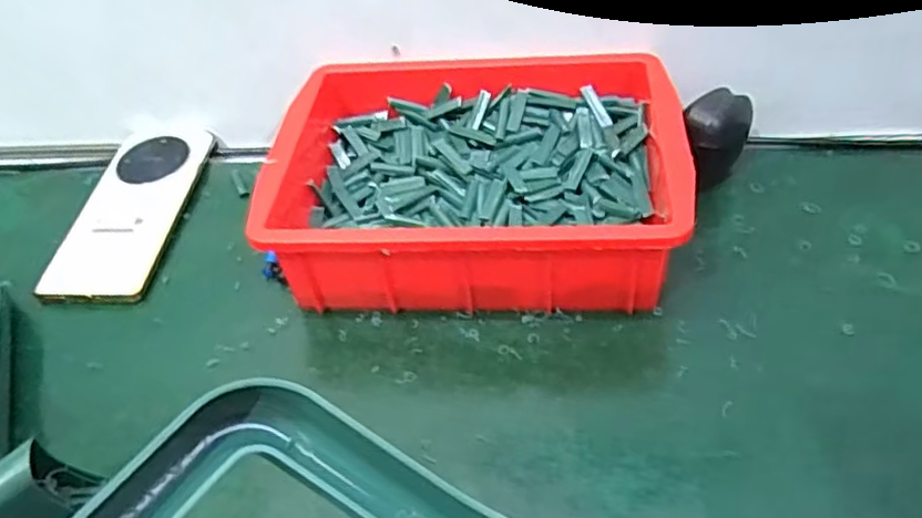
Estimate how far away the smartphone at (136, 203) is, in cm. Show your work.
Edge pixels: (188, 126), (83, 299)
Real size across the view ~ 14.8 cm
Size in the image = sqrt((188 - 83)**2 + (299 - 126)**2) = 202 px
Focal length ~ 700 px
Distance from the camera = focal length * real size / size in the image = 700 * 14.8 / 202 = 51.3 cm
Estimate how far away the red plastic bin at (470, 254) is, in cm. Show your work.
Edge pixels: (252, 187), (697, 187)
Real size across the view ~ 29.2 cm
Size in the image = 697 - 252 = 445 px
Distance from the camera = focal length * real size / size in the image = 700 * 29.2 / 445 = 45.9 cm
